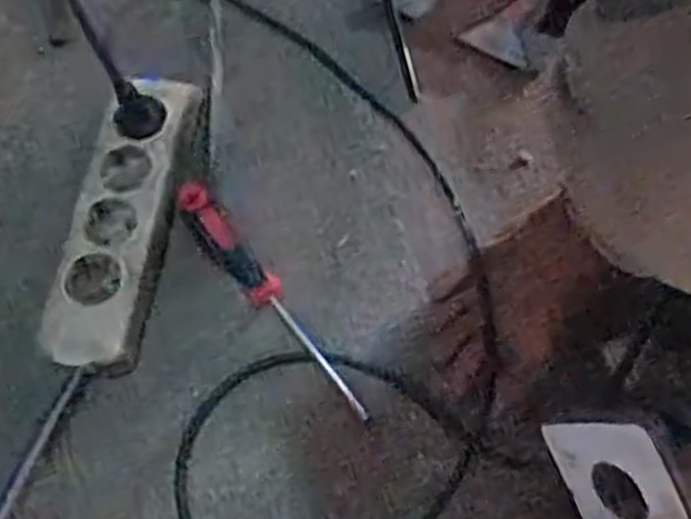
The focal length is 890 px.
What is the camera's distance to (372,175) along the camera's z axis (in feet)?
2.150

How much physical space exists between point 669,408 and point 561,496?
11.7cm

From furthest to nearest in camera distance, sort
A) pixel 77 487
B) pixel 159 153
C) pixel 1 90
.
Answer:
pixel 1 90
pixel 159 153
pixel 77 487

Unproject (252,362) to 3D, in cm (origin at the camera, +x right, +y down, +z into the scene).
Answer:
(-6.3, 7.0, 59.9)

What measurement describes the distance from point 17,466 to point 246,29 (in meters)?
0.365

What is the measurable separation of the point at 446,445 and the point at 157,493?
18.9cm

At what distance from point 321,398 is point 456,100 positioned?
0.251 metres

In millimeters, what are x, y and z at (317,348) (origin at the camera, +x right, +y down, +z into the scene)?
(-19, 60, 599)

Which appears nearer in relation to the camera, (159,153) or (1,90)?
(159,153)

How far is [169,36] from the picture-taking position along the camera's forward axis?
0.698m

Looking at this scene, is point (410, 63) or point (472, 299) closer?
point (472, 299)

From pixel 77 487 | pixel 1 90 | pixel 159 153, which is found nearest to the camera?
pixel 77 487

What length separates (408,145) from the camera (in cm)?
66.5

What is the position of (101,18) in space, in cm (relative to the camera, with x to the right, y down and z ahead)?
(-18.6, -18.3, 69.2)

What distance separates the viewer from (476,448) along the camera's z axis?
0.549m

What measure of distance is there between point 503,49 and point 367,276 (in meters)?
0.206

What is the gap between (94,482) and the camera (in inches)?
22.33

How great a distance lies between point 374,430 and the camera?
571 mm

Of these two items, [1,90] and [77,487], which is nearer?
[77,487]

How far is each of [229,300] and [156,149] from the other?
4.75 inches

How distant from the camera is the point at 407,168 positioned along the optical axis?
2.157 feet

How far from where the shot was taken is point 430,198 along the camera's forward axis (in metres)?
0.649

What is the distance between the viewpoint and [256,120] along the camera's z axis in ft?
2.175
